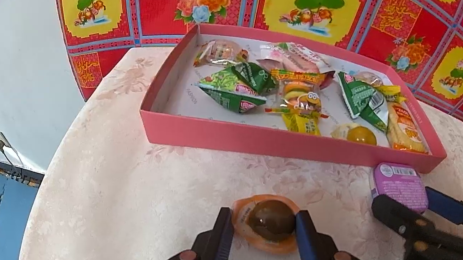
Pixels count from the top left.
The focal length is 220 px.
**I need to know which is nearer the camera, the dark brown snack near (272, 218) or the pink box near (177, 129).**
the dark brown snack

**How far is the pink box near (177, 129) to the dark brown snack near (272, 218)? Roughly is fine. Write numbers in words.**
eight centimetres

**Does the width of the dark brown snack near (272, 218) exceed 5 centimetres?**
no

